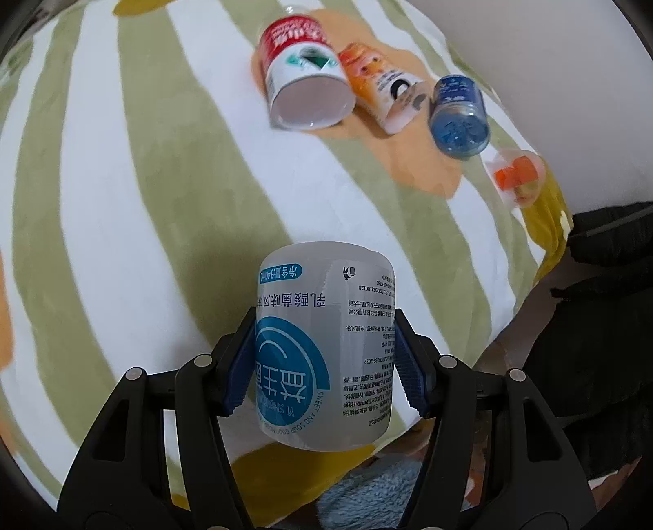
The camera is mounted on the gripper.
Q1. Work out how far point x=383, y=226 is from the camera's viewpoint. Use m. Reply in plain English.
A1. Estimated at 0.164 metres.

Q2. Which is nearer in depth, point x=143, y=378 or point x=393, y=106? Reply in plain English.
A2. Point x=143, y=378 is nearer the lens.

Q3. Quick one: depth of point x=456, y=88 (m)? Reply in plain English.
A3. Its depth is about 0.182 metres.

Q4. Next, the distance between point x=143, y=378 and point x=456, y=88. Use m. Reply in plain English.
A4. Just about 0.308 metres.

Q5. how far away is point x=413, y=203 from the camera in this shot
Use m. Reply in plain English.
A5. I'd say 0.177 metres.

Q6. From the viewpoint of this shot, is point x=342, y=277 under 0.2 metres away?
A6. yes

